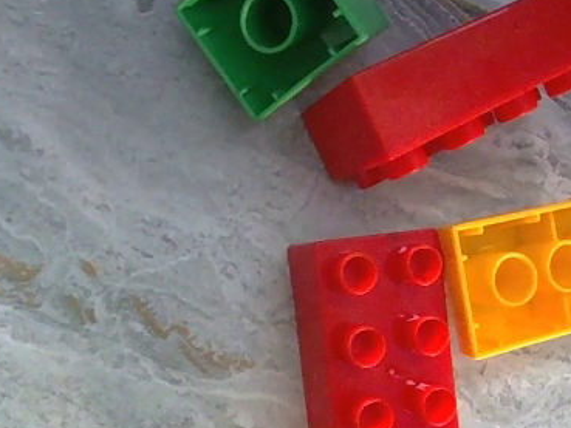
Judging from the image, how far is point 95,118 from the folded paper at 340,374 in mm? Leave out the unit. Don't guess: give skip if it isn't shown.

skip

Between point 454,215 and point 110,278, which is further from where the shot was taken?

point 454,215

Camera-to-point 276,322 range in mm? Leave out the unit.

150

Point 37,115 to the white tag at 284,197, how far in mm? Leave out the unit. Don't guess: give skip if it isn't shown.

skip

